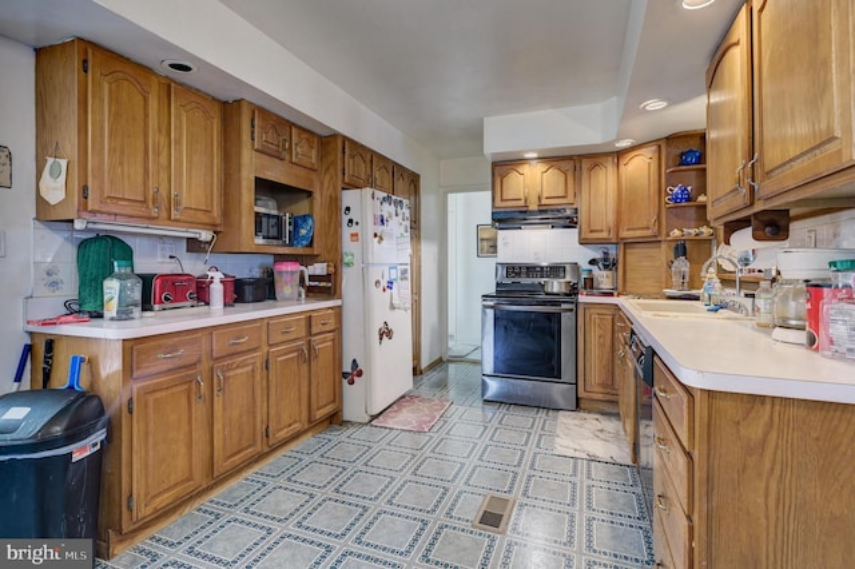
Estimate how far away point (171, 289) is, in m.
2.227
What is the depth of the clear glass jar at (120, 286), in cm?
190.8
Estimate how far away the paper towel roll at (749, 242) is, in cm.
223.0
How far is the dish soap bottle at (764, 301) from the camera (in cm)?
165.3
